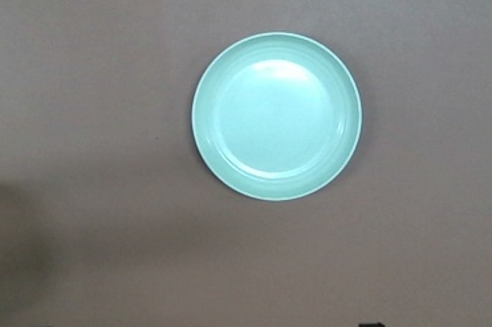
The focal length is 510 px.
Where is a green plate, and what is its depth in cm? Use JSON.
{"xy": [275, 107], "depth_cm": 61.2}
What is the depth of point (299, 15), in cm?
60.5
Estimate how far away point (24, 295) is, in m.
0.66
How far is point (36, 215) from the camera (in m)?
0.65
